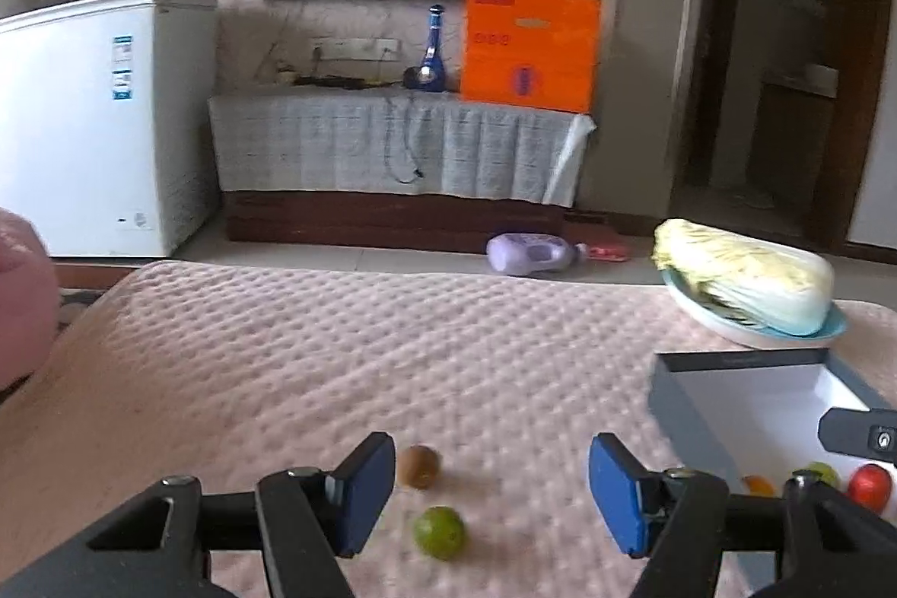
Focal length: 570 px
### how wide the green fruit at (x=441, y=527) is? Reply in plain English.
The physical width of the green fruit at (x=441, y=527) comes out to 2.7 cm.

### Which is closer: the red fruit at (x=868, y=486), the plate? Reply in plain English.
Checking the red fruit at (x=868, y=486) against the plate, the one with less depth is the red fruit.

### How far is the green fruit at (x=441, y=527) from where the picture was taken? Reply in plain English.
Relative to the camera, the green fruit at (x=441, y=527) sits at a depth of 26.1 cm.

